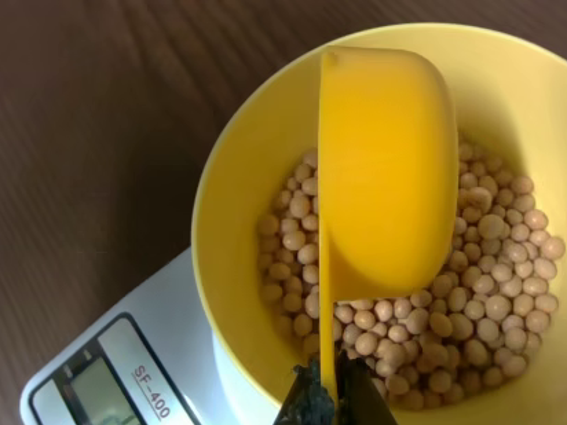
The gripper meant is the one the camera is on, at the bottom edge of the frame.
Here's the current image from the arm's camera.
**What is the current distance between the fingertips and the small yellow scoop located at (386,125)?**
6.0 cm

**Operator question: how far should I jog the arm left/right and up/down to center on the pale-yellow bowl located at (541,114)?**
6.5 cm right, 5.2 cm up

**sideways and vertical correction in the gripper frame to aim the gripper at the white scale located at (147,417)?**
6.5 cm left, 5.7 cm down

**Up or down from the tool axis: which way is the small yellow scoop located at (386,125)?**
up

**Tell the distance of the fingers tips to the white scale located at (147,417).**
10.2 cm

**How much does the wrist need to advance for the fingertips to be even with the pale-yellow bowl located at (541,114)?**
6.3 cm

